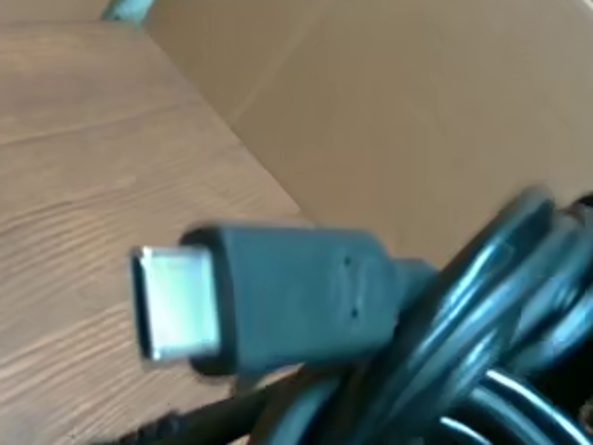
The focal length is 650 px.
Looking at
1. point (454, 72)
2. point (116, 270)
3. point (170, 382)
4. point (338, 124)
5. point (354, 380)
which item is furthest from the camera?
point (338, 124)

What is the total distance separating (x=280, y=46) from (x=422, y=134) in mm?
223

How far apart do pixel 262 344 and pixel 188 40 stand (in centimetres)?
92.0

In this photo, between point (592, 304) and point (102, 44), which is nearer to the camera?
point (592, 304)

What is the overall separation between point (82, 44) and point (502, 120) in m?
0.54

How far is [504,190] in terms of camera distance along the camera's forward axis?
772mm

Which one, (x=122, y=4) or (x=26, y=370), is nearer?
(x=26, y=370)

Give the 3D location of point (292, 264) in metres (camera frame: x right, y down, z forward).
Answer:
(-0.001, 0.005, 0.076)

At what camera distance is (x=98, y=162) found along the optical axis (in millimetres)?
729

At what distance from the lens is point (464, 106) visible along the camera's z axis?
77.0cm

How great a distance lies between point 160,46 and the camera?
964mm

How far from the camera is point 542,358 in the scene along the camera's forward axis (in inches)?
3.80

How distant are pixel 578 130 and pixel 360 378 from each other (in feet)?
2.32

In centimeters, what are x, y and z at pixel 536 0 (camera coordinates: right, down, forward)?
(25.1, -23.2, 70.3)

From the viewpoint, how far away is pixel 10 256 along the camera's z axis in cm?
57.6

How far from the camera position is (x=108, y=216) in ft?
2.25

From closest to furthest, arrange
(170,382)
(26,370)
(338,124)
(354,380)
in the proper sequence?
(354,380) < (26,370) < (170,382) < (338,124)

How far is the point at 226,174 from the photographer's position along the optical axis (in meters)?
0.87

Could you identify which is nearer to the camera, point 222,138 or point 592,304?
point 592,304

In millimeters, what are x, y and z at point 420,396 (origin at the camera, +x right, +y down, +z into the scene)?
(16, 22, 83)

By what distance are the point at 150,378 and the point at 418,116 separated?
44.5cm

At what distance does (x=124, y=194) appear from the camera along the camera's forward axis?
2.365 feet

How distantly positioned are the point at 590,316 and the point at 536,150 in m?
0.69
